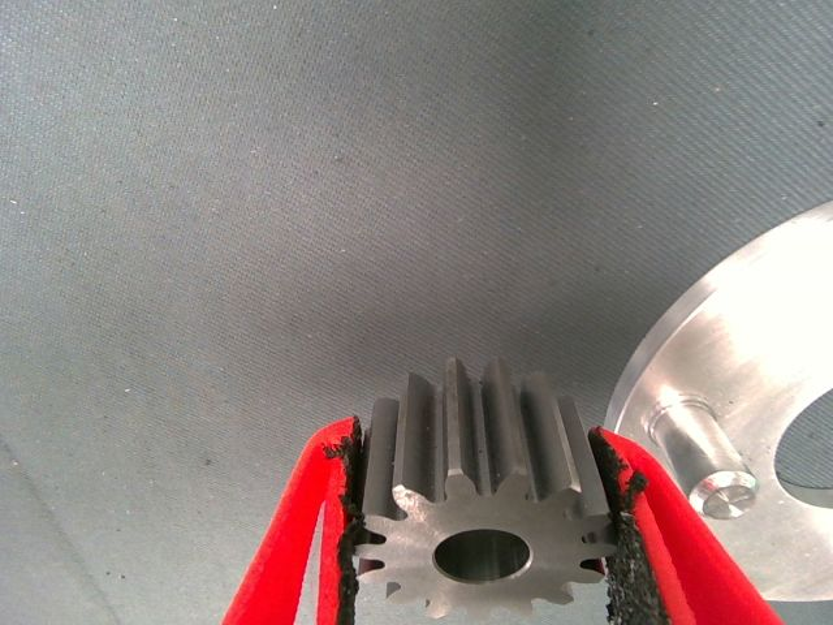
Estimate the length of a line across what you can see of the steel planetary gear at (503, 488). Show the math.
True span ≈ 3.6 cm
Edges: (363, 488), (601, 488)
Apparent span = 601 − 363 = 238 px
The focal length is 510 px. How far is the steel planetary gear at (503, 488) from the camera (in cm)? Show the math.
Depth = focal length × true span ÷ apparent span = 510 × 3.6 ÷ 238 = 7.7 cm
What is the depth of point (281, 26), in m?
0.088
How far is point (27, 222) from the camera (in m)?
0.108
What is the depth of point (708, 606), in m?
0.061
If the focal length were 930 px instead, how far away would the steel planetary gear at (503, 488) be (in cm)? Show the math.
Depth = focal length × true span ÷ apparent span = 930 × 3.6 ÷ 238 = 14.1 cm
